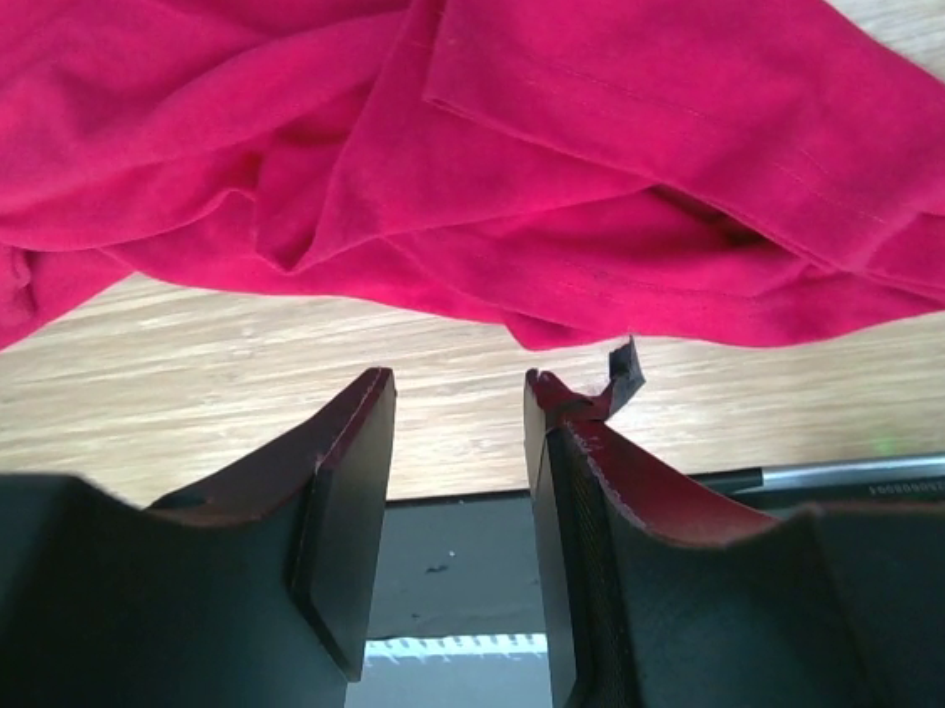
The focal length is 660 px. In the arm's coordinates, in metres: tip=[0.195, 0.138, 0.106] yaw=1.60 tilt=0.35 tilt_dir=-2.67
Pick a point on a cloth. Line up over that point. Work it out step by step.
Cloth: pixel (561, 121)
Where the gripper would land: (494, 250)
Error right in the image ~ 0.018 m
Error up in the image ~ 0.040 m
Image right, in the arm's axes = (cos(yaw), sin(yaw)) = (cos(1.60), sin(1.60)) = (-0.029, 1.000)
Image up, in the arm's axes = (-sin(yaw), cos(yaw)) = (-1.000, -0.029)
Move = error right * image right + error up * image up = 0.018 * (-0.029, 1.000) + 0.040 * (-1.000, -0.029) = (-0.041, 0.017) m
New position = tip + move = (0.195, 0.138) + (-0.041, 0.017) = (0.154, 0.155) m
Length of the move = sqrt((-0.041)**2 + 0.017**2) = 0.044 m
Lined up to begin with (within 0.02 m)? 0.044 >= 0.02, so no
